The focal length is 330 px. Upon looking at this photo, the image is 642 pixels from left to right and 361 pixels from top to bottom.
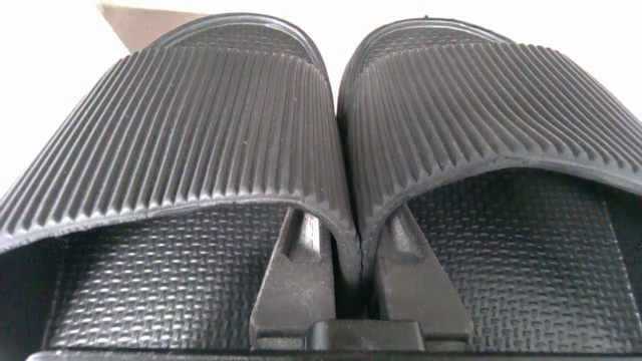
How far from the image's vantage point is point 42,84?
243mm

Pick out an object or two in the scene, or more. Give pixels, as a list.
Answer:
- black slippers (201, 130)
